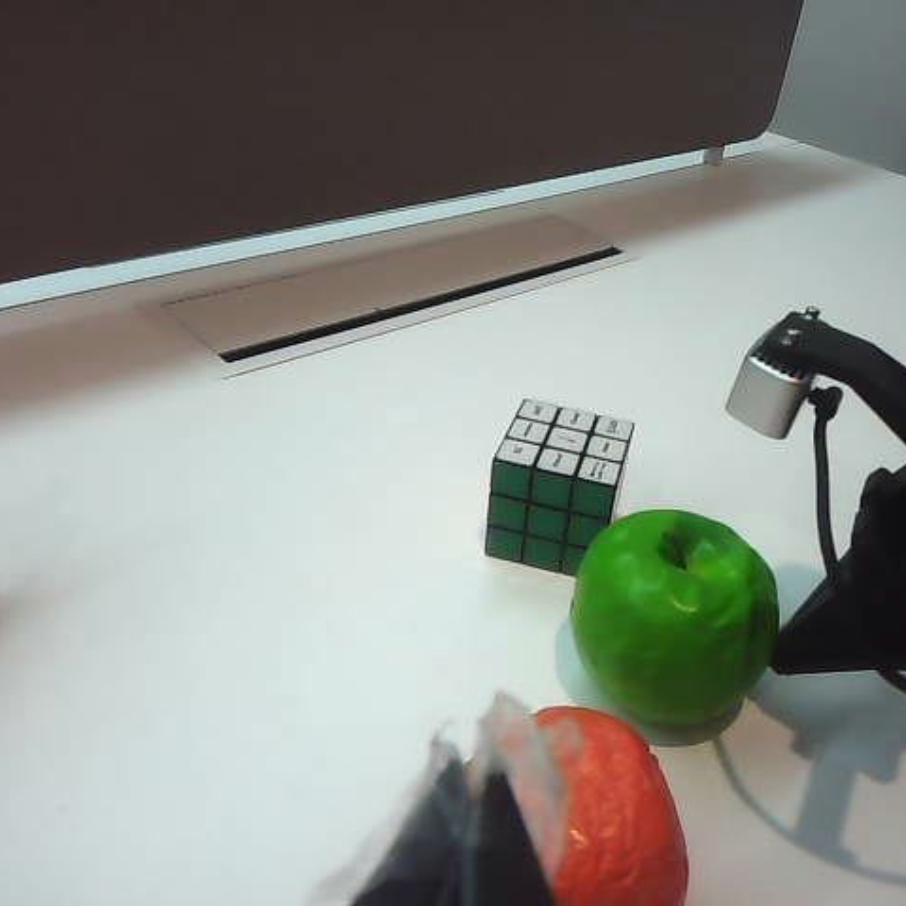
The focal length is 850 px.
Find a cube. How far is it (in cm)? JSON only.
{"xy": [561, 453], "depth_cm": 38.8}
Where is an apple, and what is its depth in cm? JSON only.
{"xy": [674, 603], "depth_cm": 30.1}
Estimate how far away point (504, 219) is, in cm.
78.3
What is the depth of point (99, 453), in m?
0.441
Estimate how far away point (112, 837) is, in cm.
28.0
